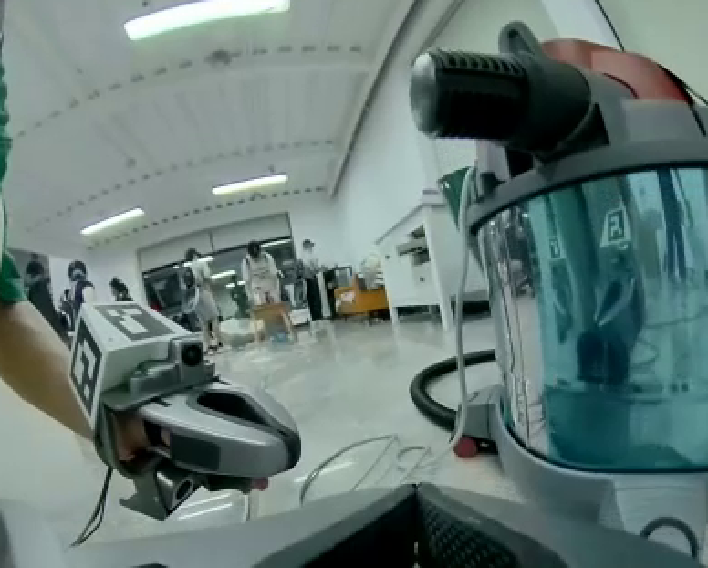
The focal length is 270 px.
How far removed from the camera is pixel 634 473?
0.100 metres

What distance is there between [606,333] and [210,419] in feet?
0.874

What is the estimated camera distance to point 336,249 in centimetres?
604.1

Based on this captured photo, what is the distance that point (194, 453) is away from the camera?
142 mm

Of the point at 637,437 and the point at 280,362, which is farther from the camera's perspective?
the point at 280,362

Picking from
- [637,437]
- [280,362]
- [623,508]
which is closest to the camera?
[623,508]

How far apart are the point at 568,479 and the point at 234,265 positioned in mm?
6231

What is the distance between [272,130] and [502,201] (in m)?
4.466

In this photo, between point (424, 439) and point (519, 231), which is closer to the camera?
point (519, 231)

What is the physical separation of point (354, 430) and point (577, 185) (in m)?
0.565

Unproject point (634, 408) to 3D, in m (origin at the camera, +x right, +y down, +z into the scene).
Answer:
(0.188, 0.075, 0.113)

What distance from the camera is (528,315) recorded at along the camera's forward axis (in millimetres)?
190

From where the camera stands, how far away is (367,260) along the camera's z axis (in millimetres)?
4017

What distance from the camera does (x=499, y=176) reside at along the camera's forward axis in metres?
0.193

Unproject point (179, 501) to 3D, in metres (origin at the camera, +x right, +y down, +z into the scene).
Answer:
(-0.151, 0.159, 0.168)

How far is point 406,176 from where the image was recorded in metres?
2.803

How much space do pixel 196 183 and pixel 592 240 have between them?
554.4 cm

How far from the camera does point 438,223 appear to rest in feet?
5.283

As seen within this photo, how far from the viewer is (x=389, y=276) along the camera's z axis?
2.313m

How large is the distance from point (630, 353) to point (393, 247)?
203.8cm

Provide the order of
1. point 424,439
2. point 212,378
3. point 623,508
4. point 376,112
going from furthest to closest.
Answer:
point 376,112 > point 424,439 > point 212,378 > point 623,508

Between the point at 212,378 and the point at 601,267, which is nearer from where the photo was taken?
the point at 601,267

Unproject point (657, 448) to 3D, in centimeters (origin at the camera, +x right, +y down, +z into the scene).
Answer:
(20.5, 10.2, 9.3)
